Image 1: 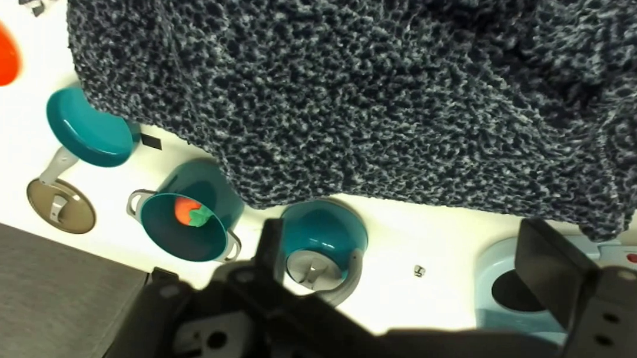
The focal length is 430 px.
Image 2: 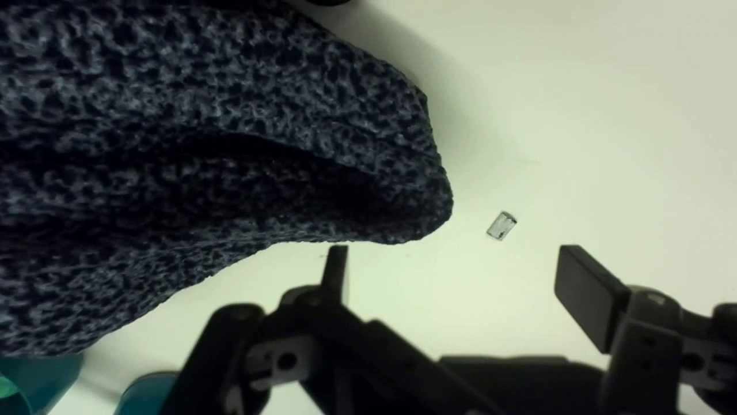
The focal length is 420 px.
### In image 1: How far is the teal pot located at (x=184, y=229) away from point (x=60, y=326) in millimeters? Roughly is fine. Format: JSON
{"value_mm": 723}

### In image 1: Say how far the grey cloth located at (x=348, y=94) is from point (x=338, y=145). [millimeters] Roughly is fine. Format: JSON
{"value_mm": 46}

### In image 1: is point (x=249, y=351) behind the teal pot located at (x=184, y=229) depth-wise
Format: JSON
{"value": false}

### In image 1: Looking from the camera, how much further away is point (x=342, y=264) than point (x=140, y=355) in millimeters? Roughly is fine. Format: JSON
{"value_mm": 438}

